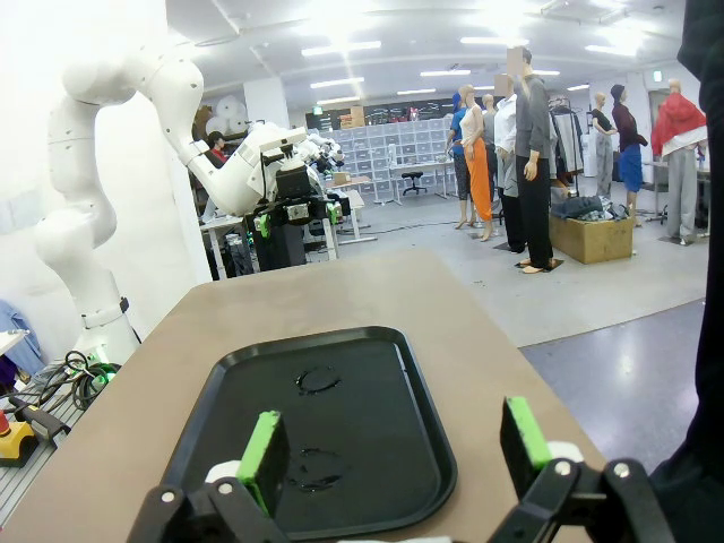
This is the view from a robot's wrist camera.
From the viewpoint of this photo, the black tray at column 363, row 419 is 1.2 ft away.
The distance between the camera and pixel column 602, row 91 comes out to 18.5 ft.
Along the camera's viewing axis, pixel column 152, row 85 is 2.2 ft out.
Pixel column 184, row 37 has a depth from the camera of 11.3 ft.
Seen from the camera, pixel column 622, row 256 lies at a depth of 11.0 ft.
